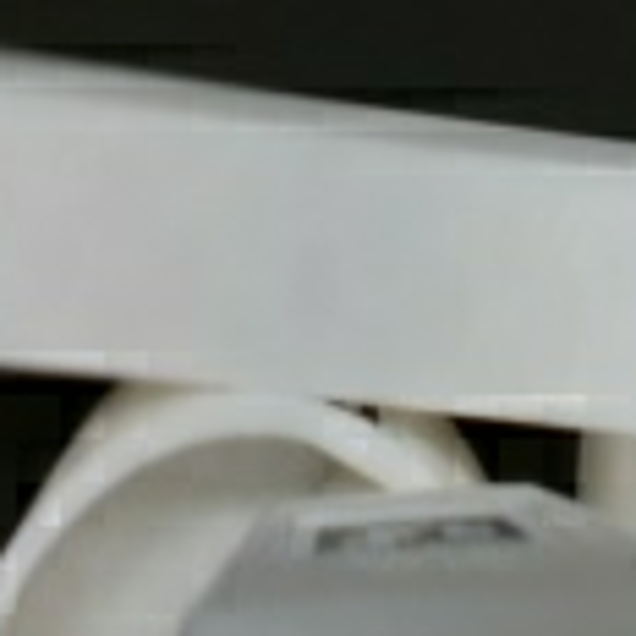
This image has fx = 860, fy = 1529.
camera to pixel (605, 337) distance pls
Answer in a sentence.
From the lens, pixel (605, 337) is about 0.117 metres away.

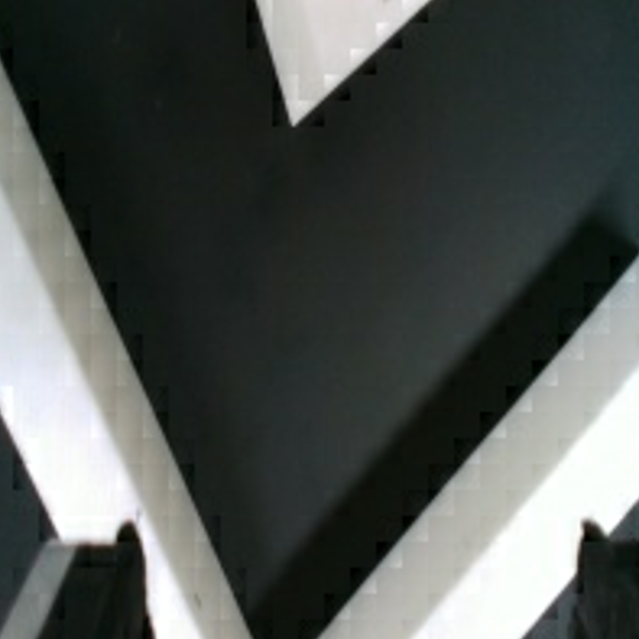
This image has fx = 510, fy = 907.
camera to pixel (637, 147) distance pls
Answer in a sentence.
From the lens, pixel (637, 147) is about 0.170 metres away.

